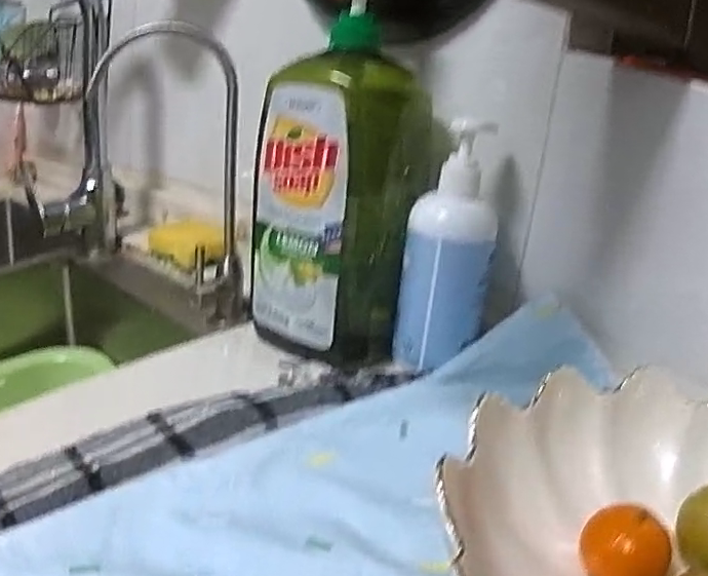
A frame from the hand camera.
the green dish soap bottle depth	41 centimetres.
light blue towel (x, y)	<273, 532>
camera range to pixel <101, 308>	68 centimetres.
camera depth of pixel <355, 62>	40 centimetres.
